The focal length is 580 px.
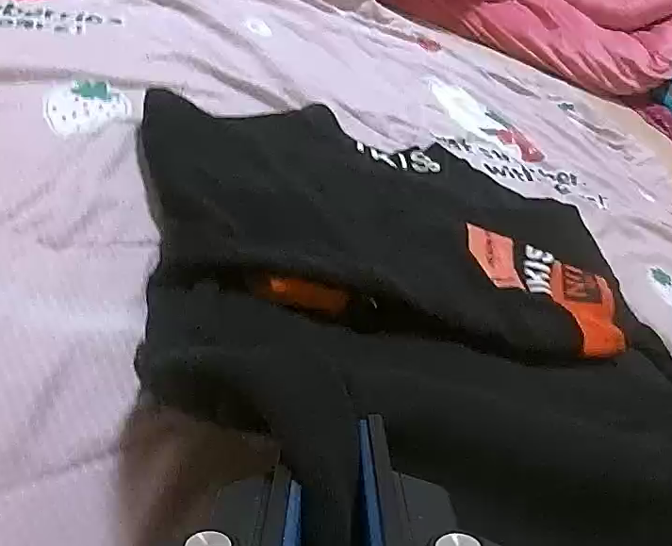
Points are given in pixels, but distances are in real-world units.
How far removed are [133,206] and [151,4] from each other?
337 mm

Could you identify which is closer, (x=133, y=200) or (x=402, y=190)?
(x=133, y=200)

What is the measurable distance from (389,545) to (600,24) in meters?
1.674

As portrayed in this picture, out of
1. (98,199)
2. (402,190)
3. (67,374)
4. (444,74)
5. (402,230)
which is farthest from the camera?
(444,74)

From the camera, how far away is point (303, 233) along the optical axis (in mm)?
326

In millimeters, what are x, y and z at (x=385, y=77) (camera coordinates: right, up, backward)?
(57, 229, -653)

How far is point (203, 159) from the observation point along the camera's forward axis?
34.0 centimetres

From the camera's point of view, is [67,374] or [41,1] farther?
[41,1]

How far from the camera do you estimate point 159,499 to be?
19.7 cm

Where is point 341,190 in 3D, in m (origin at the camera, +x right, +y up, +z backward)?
(0.004, 0.056, -0.395)

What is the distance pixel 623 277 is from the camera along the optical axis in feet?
1.736

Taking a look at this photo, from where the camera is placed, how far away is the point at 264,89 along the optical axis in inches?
18.63

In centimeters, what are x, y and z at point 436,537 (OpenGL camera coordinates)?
(1.5, -3.8, -7.7)

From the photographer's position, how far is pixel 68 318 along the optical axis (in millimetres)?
234

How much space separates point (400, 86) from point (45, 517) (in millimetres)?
596

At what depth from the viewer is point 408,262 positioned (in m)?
0.354

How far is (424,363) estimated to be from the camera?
30.4 centimetres

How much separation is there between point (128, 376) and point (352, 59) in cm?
52.1

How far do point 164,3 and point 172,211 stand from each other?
357 mm

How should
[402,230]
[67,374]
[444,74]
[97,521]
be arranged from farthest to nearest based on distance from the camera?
[444,74] > [402,230] > [67,374] > [97,521]

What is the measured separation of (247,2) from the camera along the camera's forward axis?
0.628 meters

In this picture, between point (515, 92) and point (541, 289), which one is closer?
point (541, 289)

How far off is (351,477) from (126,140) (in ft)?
1.026
